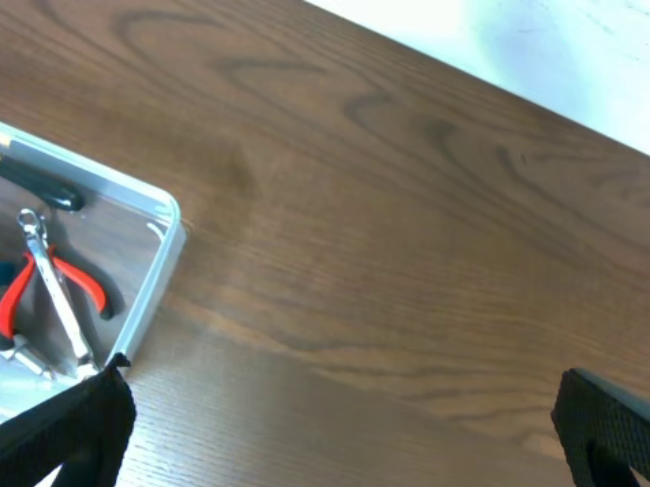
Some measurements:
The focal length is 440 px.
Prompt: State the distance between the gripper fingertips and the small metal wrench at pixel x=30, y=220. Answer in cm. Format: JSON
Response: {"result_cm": 41.5}

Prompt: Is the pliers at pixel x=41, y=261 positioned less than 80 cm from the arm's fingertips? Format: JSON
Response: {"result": true}

